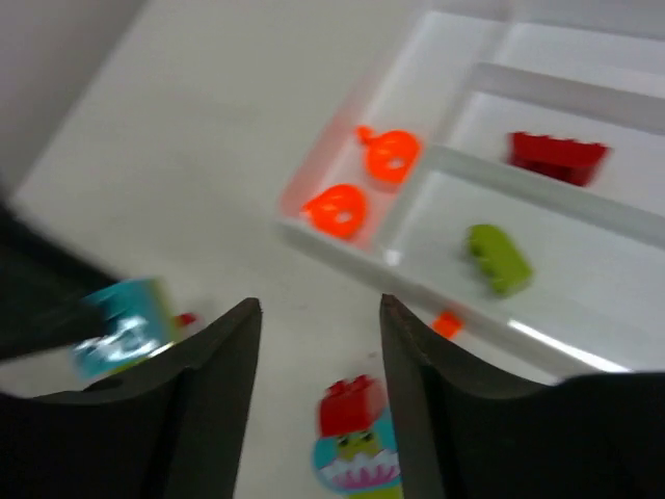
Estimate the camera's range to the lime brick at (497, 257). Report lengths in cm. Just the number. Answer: 26.0
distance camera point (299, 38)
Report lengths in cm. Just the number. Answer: 44.9
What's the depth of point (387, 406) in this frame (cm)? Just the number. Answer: 26.0
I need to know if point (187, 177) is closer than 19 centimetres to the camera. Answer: No
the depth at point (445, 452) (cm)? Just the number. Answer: 6.2
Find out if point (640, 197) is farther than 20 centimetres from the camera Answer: Yes
